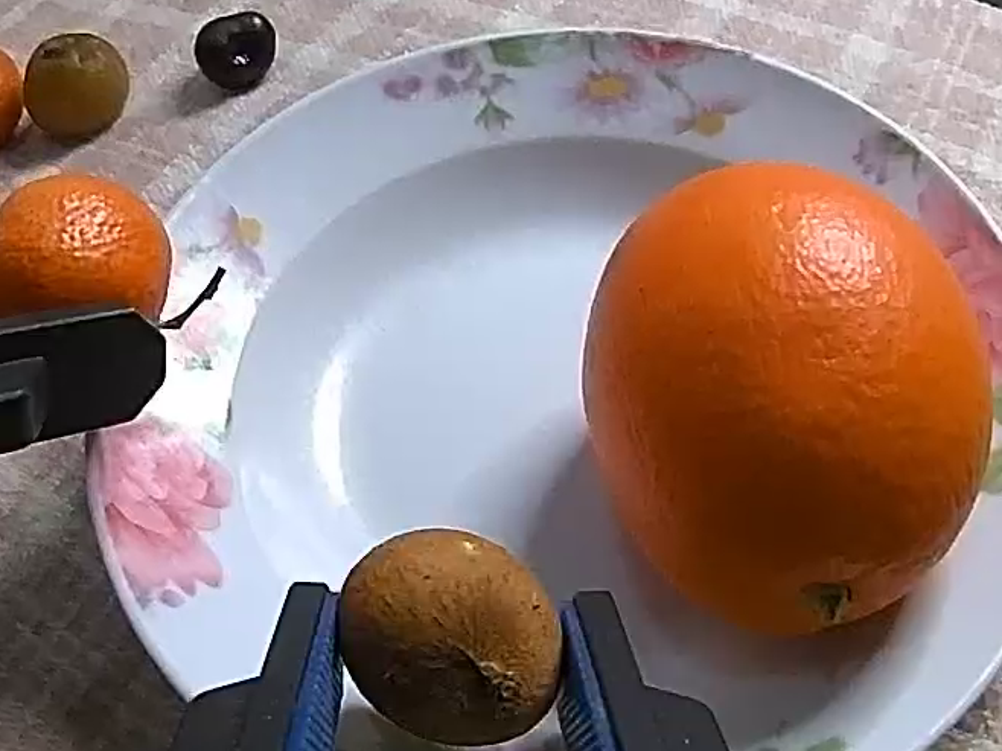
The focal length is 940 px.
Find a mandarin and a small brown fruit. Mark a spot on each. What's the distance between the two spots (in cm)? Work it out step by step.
Mandarin: pixel (72, 249), depth: about 13.4 cm
Small brown fruit: pixel (453, 637), depth: about 10.7 cm
Difference across the image: about 7.6 cm
Depth difference = 13.4 - 10.7 = 2.7 cm
Distance = sqrt(difference across the image^2 + depth difference^2) = sqrt(7.6^2 + 2.7^2) = 8.1 cm
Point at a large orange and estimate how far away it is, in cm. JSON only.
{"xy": [792, 393], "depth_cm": 11.4}
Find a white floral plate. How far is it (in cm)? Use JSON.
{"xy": [373, 363], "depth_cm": 19.6}
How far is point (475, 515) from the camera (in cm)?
17.5
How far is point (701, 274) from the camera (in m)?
0.127
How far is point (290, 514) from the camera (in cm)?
17.0
